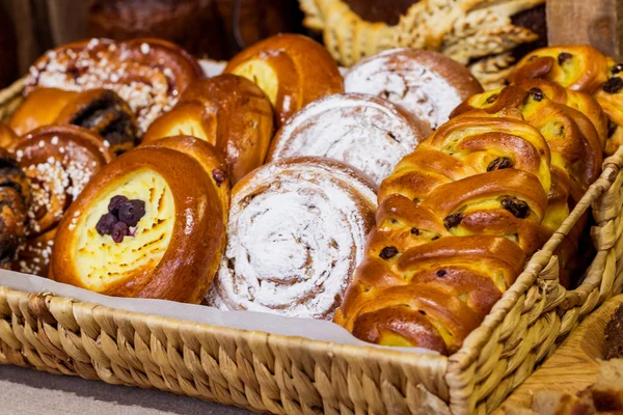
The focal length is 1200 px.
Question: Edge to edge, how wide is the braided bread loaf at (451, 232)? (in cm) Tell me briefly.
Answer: 8.7 cm or so.

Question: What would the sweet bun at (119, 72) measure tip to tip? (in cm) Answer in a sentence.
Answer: It's 14.1 cm long.

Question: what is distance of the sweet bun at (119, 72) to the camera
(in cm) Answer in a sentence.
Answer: I'd estimate 97.6 cm.

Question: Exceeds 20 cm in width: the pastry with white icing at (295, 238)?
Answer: No

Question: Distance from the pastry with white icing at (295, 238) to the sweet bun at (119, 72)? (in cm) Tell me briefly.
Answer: Just about 30.5 cm.

